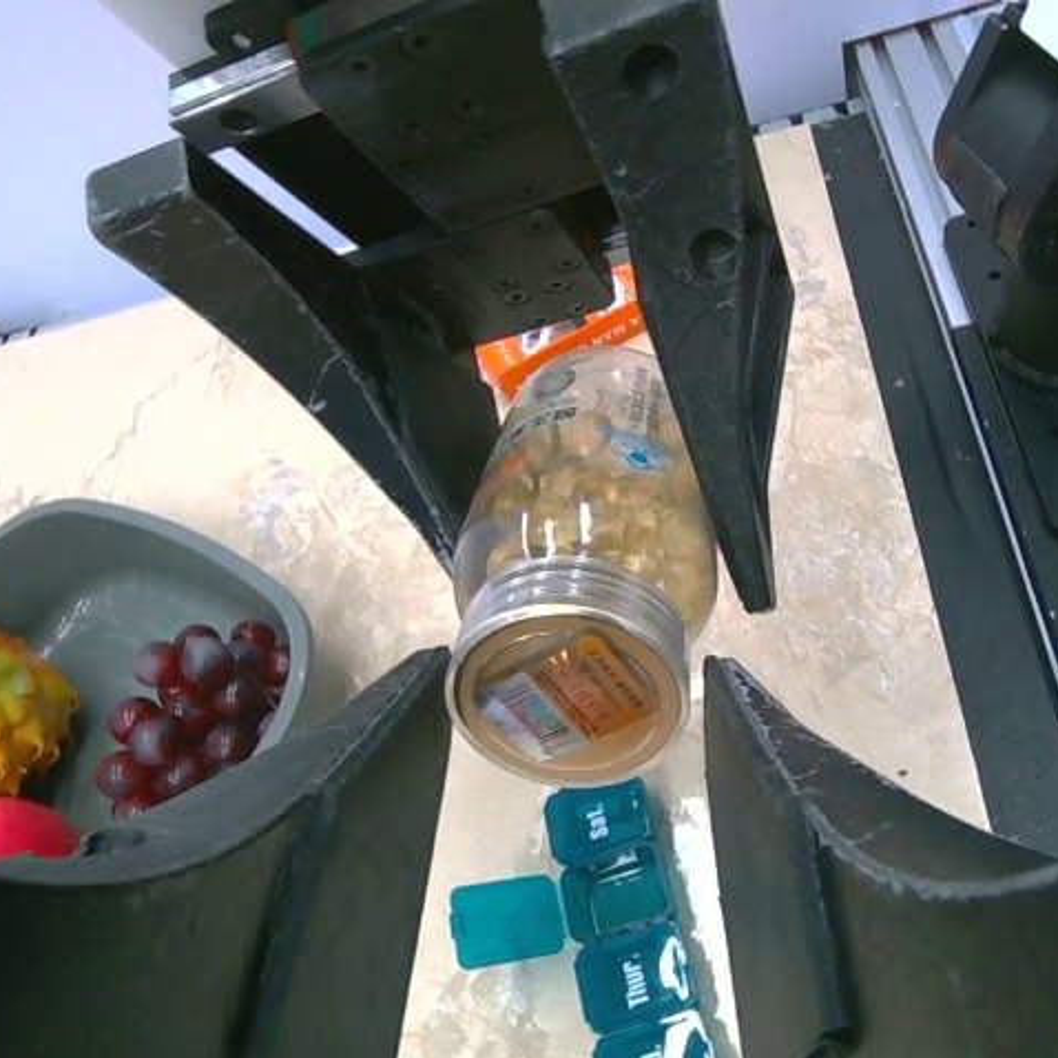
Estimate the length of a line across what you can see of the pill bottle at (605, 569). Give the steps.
Physical span: about 4.8 cm
Endpoints: (462, 536), (714, 595)
Span in the image = sqrt((714 - 462)^2 + (595 - 536)^2) = 259 px
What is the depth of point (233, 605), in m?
0.437
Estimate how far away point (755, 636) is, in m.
0.373
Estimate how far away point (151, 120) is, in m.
0.594
